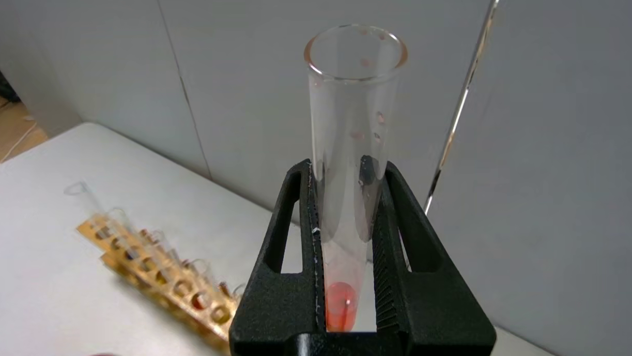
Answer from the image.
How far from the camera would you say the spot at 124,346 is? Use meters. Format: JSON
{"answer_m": 0.417}

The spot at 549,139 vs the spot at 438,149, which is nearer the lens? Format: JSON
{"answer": "spot at 549,139"}

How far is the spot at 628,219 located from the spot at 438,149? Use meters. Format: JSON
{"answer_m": 0.159}

